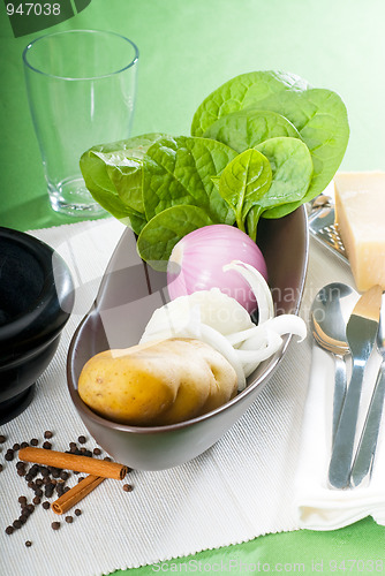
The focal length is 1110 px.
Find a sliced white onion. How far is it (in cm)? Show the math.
Pixel: (227, 323)
Edges: (152, 316), (306, 331)
Size in pixels = √((306 - 152)² + (331 - 316)²) = 155 px
True size ≈ 9.2 cm
Depth = focal length × true size / size in pixels = 1110 × 9.2 / 155 = 65.9 cm
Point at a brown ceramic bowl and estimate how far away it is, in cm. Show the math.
Pixel: (131, 319)
Edges: (95, 439), (302, 206)
Size in pixels = √((302 - 95)² + (439 - 206)²) = 312 px
True size ≈ 19.3 cm
Depth = focal length × true size / size in pixels = 1110 × 19.3 / 312 = 68.7 cm
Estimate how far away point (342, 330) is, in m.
0.73
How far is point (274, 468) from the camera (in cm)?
66.0
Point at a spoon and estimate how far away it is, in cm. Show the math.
Pixel: (334, 333)
Edges: (332, 282), (333, 439)
Size in pixels = √((333 - 332)² + (439 - 282)²) = 157 px
True size ≈ 10.6 cm
Depth = focal length × true size / size in pixels = 1110 × 10.6 / 157 = 74.9 cm
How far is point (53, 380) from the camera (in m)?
0.71
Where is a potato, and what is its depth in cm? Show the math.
Pixel: (157, 381)
Edges: (78, 388), (235, 376)
Size in pixels = √((235 - 78)² + (388 - 376)²) = 157 px
True size ≈ 8.4 cm
Depth = focal length × true size / size in pixels = 1110 × 8.4 / 157 = 59.4 cm
